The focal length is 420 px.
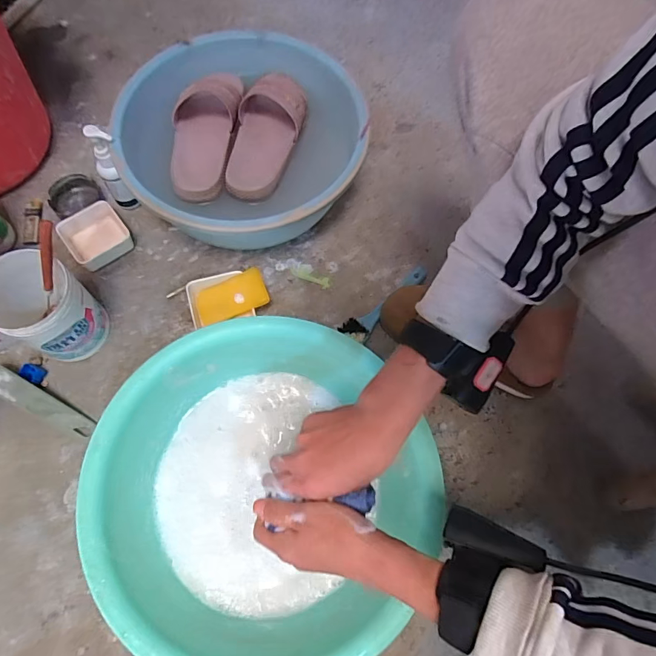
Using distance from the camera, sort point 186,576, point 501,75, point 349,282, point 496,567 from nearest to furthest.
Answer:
1. point 496,567
2. point 501,75
3. point 186,576
4. point 349,282

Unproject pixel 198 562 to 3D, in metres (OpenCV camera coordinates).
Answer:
(-0.152, 0.274, 0.459)

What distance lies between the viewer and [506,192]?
11.78 inches

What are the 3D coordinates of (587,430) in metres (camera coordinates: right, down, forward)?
(0.366, 0.147, 0.607)

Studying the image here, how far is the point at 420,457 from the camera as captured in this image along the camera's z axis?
1.478ft

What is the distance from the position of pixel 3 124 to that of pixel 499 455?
86.5cm

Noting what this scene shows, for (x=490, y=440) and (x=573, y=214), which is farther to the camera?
(x=490, y=440)

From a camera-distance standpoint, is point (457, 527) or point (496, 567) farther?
point (457, 527)

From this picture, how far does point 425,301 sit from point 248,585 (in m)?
0.378

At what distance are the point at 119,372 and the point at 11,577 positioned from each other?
28.4 cm

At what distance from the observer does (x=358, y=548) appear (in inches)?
11.75

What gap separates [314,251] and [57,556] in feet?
1.821

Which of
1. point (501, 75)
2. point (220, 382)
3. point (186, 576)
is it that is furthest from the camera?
point (220, 382)

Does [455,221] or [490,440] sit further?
[455,221]

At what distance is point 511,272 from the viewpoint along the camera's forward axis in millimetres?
300

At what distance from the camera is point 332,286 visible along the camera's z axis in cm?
65.5

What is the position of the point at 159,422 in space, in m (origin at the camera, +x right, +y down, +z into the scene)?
(-0.208, 0.117, 0.492)

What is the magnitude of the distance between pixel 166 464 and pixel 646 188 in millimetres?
534

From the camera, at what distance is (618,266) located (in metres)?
0.352

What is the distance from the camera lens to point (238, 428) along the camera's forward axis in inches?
20.89

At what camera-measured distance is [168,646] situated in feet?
1.194

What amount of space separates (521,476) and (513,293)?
373mm

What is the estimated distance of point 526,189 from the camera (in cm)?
28.5
